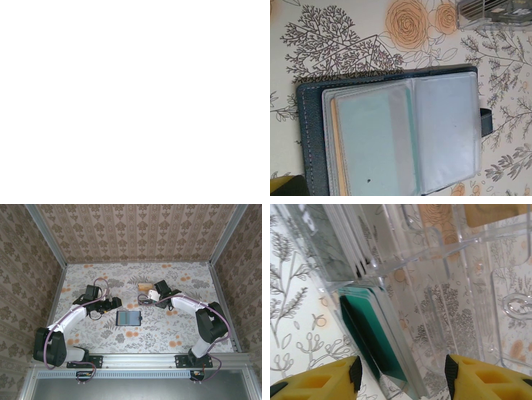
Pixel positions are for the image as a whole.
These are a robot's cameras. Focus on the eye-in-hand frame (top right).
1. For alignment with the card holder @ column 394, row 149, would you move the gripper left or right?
left
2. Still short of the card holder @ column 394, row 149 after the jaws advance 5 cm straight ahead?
yes
